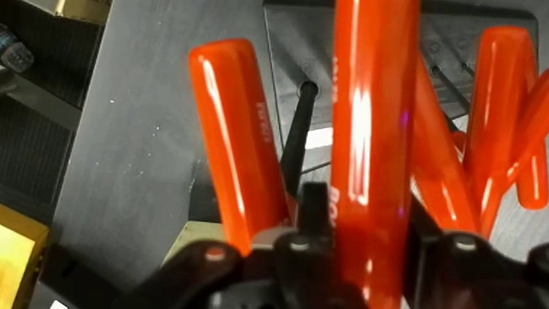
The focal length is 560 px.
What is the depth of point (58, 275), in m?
0.51
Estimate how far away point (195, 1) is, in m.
0.45
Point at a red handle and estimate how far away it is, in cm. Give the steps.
Position in the image: (375, 126)
Opposite edges: (331, 154), (409, 157)
Apparent size = √((409 − 331)² + (157 − 154)²) = 78 px
Actual size ≈ 1.9 cm
Depth = focal length × actual size ÷ apparent size = 560 × 1.9 ÷ 78 = 13.6 cm
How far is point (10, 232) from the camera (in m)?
0.51
